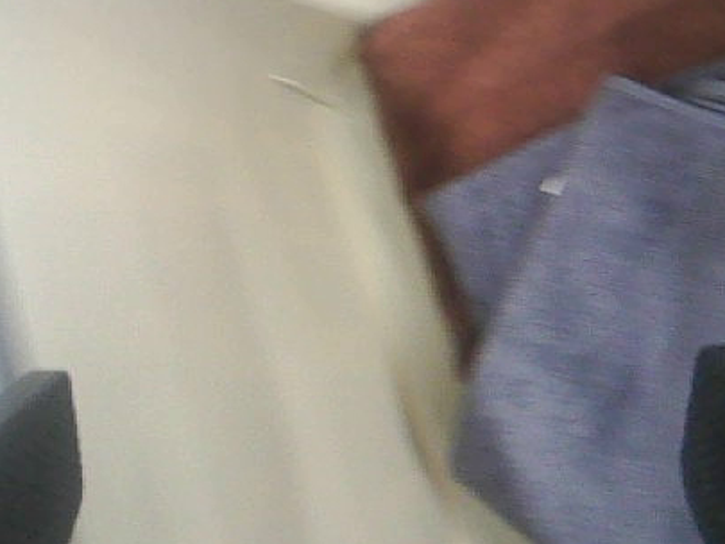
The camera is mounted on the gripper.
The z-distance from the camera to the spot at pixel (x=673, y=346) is 0.283 metres.
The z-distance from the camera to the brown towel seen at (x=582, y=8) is 0.322 metres.
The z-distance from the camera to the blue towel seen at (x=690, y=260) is 0.283 metres.
